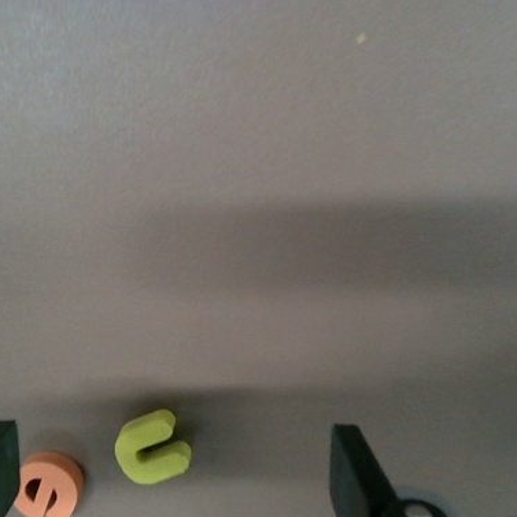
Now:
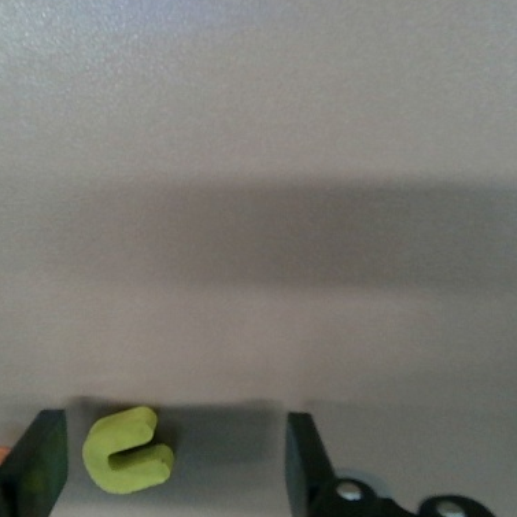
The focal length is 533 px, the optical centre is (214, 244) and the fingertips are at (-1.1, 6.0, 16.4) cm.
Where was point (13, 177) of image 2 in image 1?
[49, 227]
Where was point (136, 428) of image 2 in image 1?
[158, 427]
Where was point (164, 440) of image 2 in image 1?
[182, 435]
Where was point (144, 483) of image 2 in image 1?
[167, 474]
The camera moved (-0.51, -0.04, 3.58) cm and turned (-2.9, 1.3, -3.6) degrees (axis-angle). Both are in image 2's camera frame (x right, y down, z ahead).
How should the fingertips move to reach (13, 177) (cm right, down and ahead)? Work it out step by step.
Match in image 1: (49, 227)
Lens distortion: small
Corrected for the turn = (49, 227) rotated by (2.9, -1.3, 3.6) degrees = (37, 189)
Disparity in x = 37 - 13 = 24 px
Pixels from centre = 37 - 214 = -177 px
Depth = (focal length * move right - pixels from centre * move ahead) / disparity = (533 * (-0.51) - (-177) * 3.58) / 24 = (-271.83 - (-633.66)) / 24 = 361.83 / 24 = 15.1 cm
Right of the camera = (x - centre x) * depth / focal length = (13 - 214) * 15.1 / 533 = -5.7 cm
Down from the camera = (y - centre y) * depth / focal length = (177 - 244) * 15.1 / 533 = -1.9 cm
From the fingertips = (right, down, depth) - fingertips = (-5.7, -1.9, 15.1) - (-1.1, 6.0, 16.4) = (-4.6, -7.9, -1.3) cm
Between the fingers? no
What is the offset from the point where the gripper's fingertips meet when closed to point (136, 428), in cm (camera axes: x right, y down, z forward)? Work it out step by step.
Match in image 1: (158, 427)
Lens distortion: small
Corrected for the turn = (158, 427) rotated by (2.9, -1.3, 3.6) degrees = (136, 394)
Disparity in y = 394 - 428 = -34 px
Pixels from centre = 394 - 244 = 150 px
Depth = (focal length * move down - pixels from centre * move ahead) / disparity = (533 * (-0.04) - 150 * 3.58) / (-34) = (-21.32 - 537) / (-34) = -558.32 / (-34) = 16.4 cm
Right of the camera = (x - centre x) * depth / focal length = (136 - 214) * 16.4 / 533 = -2.4 cm
Down from the camera = (y - centre y) * depth / focal length = (428 - 244) * 16.4 / 533 = 5.7 cm
From the fingertips = (right, down, depth) - fingertips = (-2.4, 5.7, 16.4) - (-1.1, 6.0, 16.4) = (-1.3, -0.3, 0.0) cm
Between the fingers? yes
